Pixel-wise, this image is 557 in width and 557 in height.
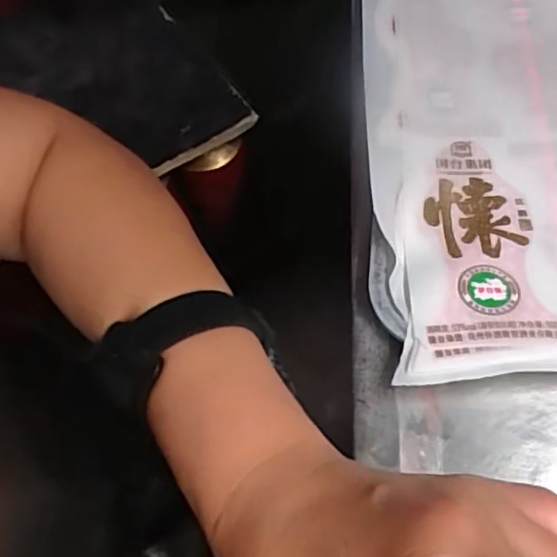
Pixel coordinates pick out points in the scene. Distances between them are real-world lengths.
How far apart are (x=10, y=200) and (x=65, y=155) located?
0.105 feet

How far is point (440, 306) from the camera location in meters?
0.321

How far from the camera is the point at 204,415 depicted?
0.777 feet

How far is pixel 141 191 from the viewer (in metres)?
0.317

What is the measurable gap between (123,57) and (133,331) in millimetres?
563

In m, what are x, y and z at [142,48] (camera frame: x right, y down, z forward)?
(-0.155, -0.273, 0.732)

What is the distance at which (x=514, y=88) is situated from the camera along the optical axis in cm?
40.4

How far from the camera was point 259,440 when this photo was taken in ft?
0.752

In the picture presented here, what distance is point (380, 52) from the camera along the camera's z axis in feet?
1.338

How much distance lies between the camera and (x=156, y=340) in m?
0.263

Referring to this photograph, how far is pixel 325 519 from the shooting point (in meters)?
0.196

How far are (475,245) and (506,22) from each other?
20.7cm

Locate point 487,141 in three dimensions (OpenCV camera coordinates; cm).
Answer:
(14.2, -9.4, 38.9)

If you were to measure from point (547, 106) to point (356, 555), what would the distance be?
1.099ft

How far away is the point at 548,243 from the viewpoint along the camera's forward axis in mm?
341

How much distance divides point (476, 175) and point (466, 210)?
0.030 metres

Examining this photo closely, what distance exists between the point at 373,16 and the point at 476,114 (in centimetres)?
10.3

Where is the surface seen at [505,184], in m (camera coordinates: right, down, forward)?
(0.148, -0.061, 0.373)
